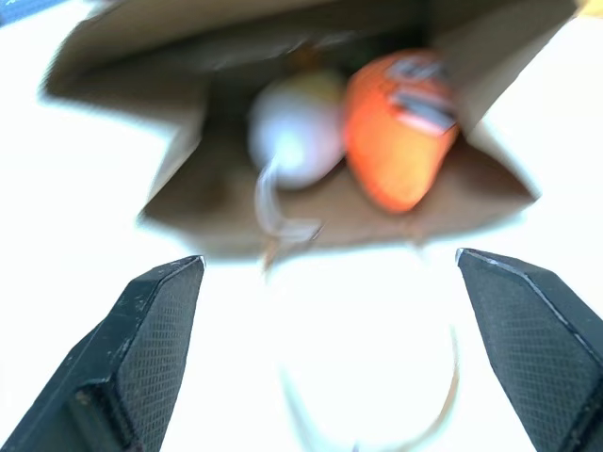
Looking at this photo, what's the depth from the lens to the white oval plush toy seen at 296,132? About 0.204 m from the camera.
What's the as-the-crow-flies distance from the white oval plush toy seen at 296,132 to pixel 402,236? Around 0.080 m, point to point.
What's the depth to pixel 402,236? The camera is 0.193 m from pixel 402,236.
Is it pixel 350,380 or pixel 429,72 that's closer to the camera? I'd say pixel 350,380.
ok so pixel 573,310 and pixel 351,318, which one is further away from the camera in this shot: The more distant is pixel 351,318.
